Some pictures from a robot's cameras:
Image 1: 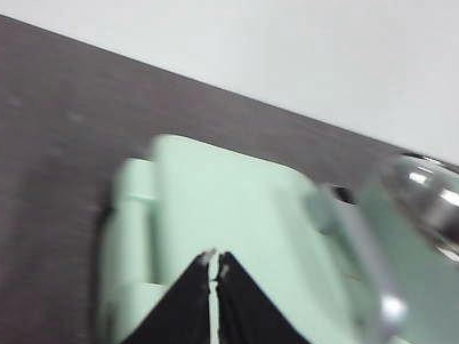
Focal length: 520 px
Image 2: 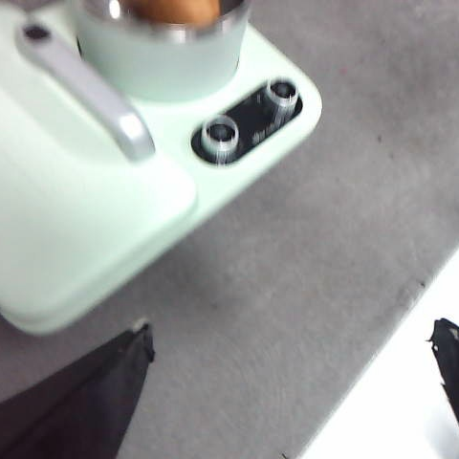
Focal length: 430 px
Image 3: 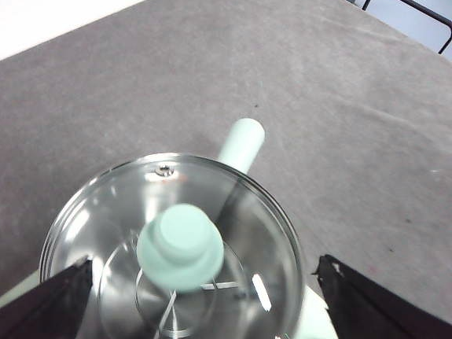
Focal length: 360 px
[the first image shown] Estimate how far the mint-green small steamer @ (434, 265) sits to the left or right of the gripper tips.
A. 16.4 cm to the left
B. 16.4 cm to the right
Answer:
B.
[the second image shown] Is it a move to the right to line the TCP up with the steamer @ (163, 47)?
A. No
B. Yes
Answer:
A.
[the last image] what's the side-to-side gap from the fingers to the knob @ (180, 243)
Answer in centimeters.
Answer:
1.5 cm to the left
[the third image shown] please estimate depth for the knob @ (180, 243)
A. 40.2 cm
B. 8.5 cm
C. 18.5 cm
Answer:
C.
